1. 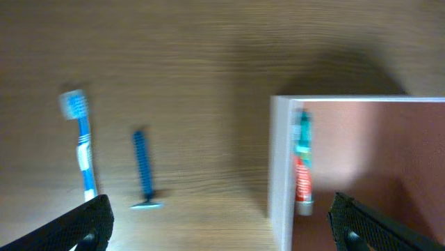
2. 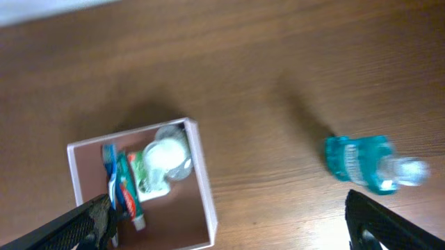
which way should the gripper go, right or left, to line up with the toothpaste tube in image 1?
right
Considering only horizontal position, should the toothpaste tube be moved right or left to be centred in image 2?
right
